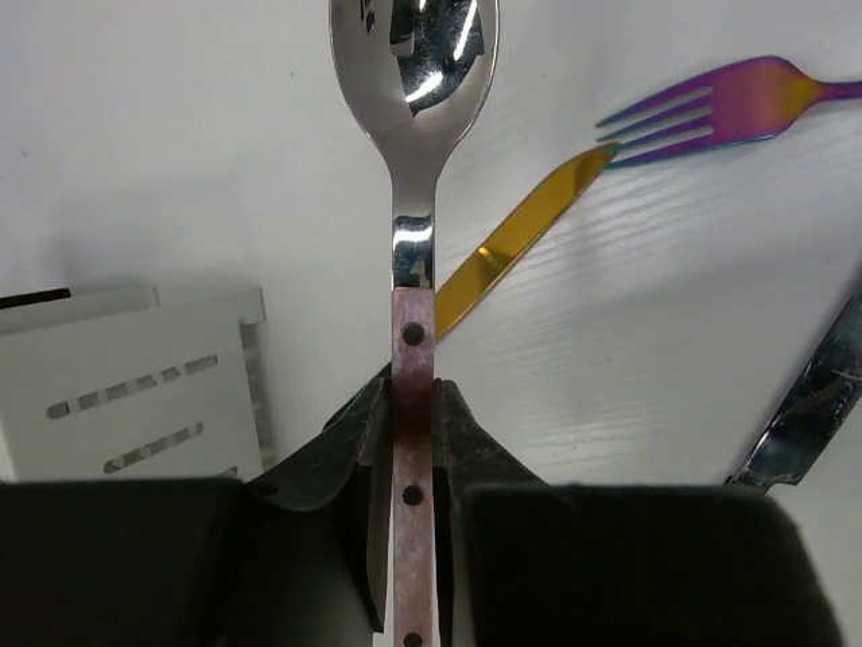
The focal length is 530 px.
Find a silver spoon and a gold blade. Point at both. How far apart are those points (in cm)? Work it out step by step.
Silver spoon: pixel (414, 59), depth ≈ 12.5 cm
Gold blade: pixel (558, 192), depth ≈ 19.4 cm
Gap across the image ≈ 5.2 cm
Depth gap = 19.4 − 12.5 = 6.9 cm
Total distance = √(gap across the image² + depth gap²) = √(5.2² + 6.9²) = 8.6 cm
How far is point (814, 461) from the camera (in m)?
0.173
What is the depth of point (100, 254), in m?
0.359
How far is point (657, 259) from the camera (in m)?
0.184
